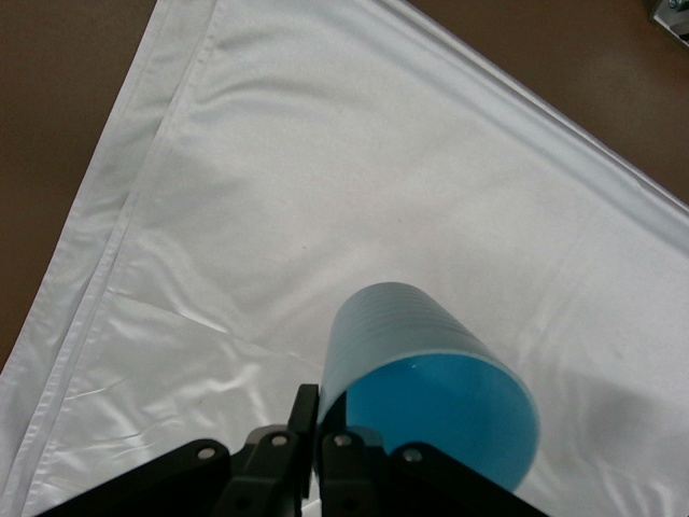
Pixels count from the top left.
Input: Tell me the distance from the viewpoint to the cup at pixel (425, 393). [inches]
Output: 8.5
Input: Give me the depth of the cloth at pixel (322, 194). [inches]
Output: 16.4
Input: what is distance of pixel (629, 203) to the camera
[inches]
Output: 18.0
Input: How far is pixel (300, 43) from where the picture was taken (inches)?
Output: 14.6
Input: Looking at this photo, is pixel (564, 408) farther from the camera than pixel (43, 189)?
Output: yes
